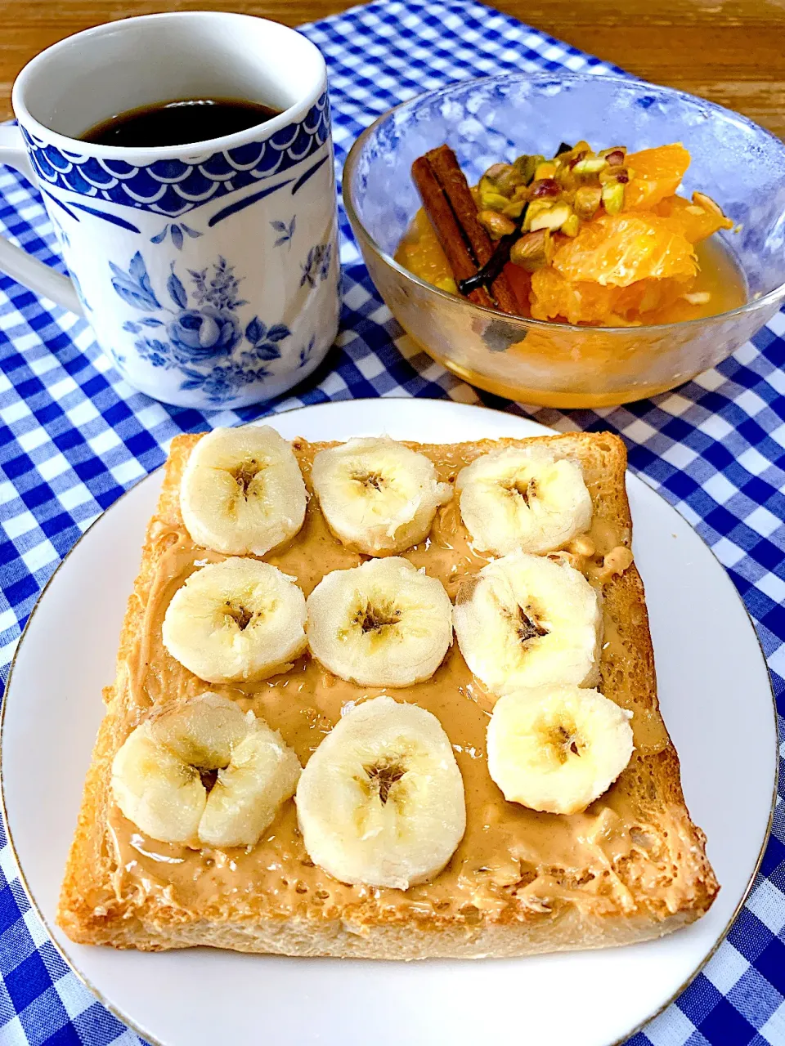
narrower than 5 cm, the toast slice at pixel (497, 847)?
no
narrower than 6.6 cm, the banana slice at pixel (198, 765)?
yes
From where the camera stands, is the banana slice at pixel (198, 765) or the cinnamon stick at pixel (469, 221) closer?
banana slice
